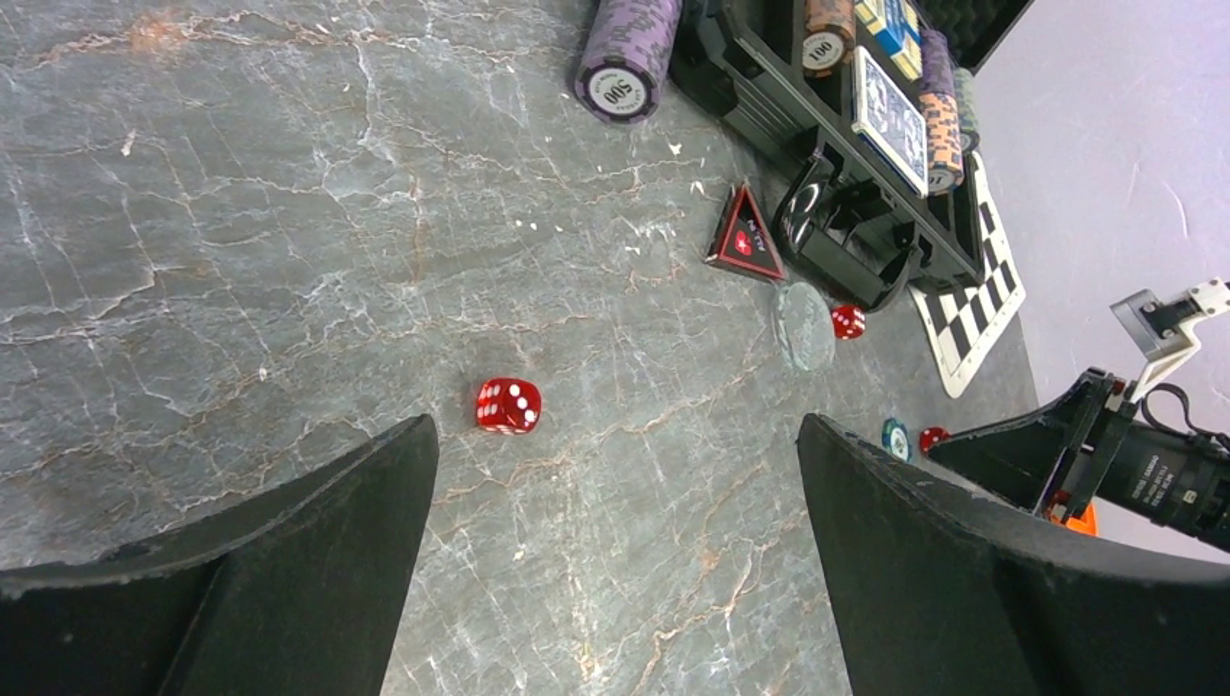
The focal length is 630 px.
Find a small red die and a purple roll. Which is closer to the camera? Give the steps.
Small red die: at (933, 435), depth: about 48.4 cm
Purple roll: at (625, 58), depth: about 27.4 cm
Compare the depths: 27.4 < 48.4
Closer to the camera: purple roll
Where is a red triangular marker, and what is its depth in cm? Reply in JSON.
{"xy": [740, 253], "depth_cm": 35.4}
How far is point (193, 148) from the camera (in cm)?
18.4
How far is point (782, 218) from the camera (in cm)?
37.3
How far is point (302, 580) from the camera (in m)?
0.086
